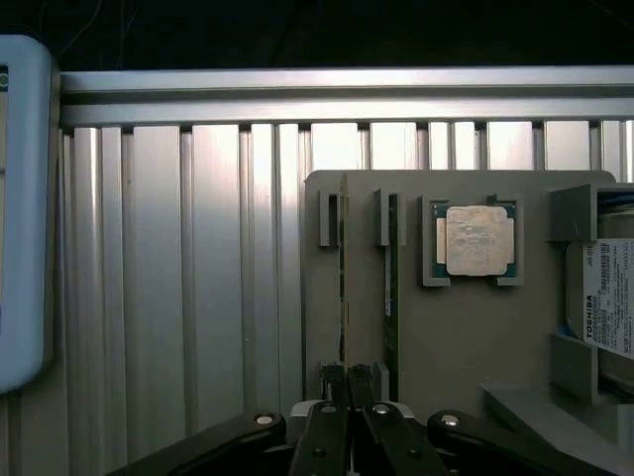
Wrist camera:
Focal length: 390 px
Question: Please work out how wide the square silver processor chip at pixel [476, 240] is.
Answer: Roughly 4.8 cm

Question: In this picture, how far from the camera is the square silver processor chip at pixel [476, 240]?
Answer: Roughly 24.2 cm

